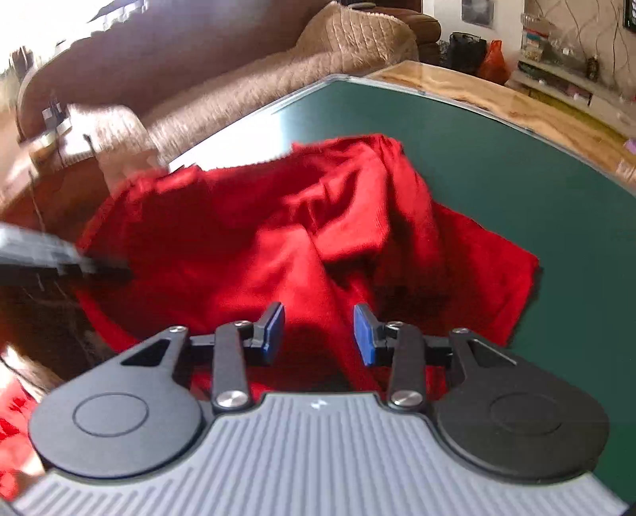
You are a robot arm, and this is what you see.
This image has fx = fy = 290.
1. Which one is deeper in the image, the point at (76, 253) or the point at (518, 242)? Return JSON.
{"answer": "point at (518, 242)"}
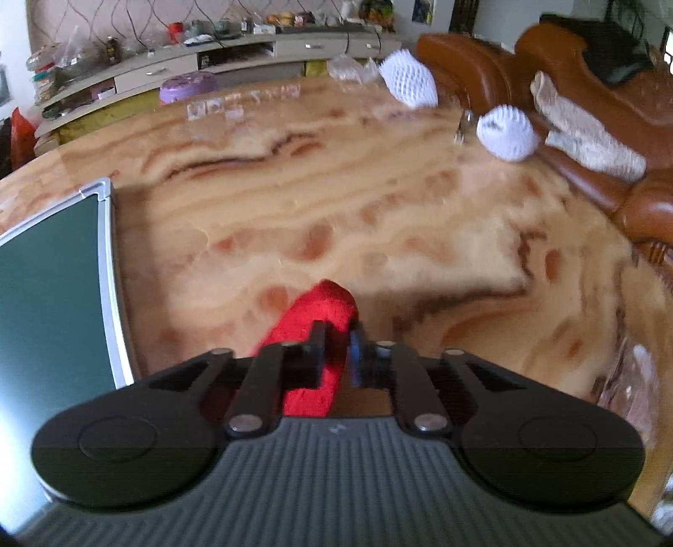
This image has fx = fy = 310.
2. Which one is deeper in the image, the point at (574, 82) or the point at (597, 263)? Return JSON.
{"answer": "point at (574, 82)"}
